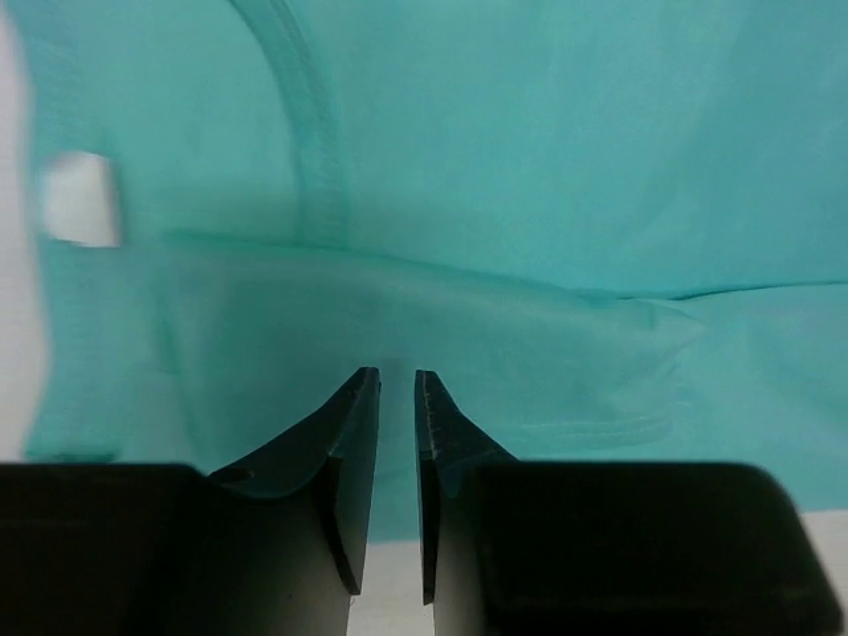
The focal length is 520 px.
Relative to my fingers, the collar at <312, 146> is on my left.
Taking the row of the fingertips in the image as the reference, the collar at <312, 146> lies above it.
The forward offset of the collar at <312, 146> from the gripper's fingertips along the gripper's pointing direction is 5.0 centimeters.
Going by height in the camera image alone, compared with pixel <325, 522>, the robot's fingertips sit higher.
